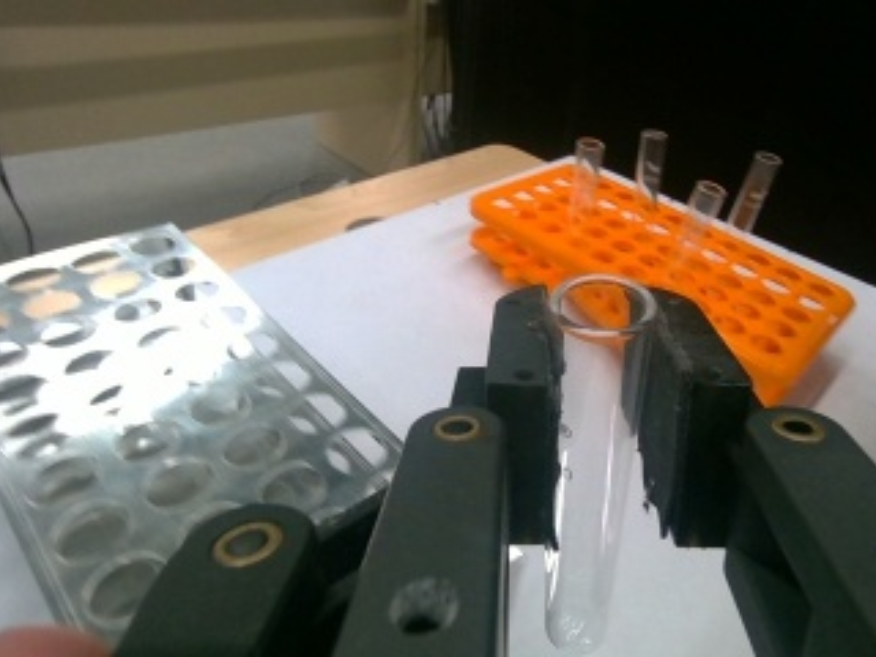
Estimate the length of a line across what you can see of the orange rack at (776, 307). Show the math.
True size ≈ 24.2 cm
Opposite edges: (488, 190), (818, 350)
Size in pixels = √((818 − 488)² + (350 − 190)²) = 367 px
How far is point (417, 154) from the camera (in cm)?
189.0
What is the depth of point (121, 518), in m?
0.167
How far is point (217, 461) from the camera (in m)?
0.187
